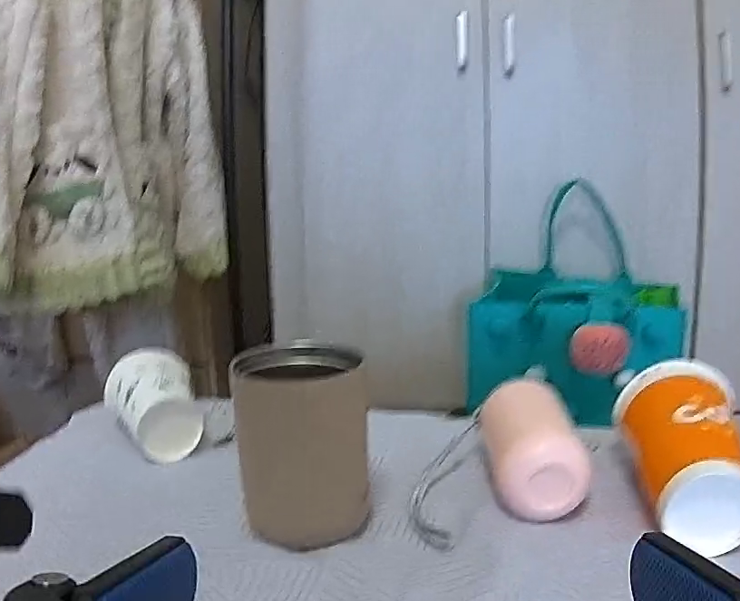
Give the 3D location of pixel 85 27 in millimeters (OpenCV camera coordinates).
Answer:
(-371, -366, 780)

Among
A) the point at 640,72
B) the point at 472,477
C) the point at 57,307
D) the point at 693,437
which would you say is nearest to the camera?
the point at 693,437

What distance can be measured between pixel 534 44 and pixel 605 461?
74.3 cm

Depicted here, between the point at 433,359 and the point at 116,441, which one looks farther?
the point at 433,359

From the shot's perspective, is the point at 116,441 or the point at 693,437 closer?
the point at 693,437

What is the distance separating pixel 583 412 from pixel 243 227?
0.771m

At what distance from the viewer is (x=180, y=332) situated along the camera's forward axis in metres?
1.186

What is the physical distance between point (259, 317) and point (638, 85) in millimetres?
858

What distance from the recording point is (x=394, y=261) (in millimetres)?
1078

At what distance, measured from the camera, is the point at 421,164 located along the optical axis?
1047mm

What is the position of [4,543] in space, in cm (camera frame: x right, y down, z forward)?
(-11.1, 6.8, 17.1)

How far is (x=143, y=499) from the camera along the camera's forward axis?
0.418 m

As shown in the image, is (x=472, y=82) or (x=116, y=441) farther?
(x=472, y=82)

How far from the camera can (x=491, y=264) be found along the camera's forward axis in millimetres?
1058

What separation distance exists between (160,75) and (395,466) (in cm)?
76.4

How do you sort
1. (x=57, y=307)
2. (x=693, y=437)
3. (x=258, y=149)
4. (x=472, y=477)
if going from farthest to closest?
(x=258, y=149) > (x=57, y=307) > (x=472, y=477) > (x=693, y=437)

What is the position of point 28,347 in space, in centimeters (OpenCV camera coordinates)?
(-71.0, 7.9, 127.7)

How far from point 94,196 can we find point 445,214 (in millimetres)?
529

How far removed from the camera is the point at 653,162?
0.996 metres

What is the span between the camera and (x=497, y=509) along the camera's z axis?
400 mm

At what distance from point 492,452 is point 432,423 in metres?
0.136

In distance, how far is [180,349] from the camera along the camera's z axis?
46.92 inches

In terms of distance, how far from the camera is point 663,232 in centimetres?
101.2
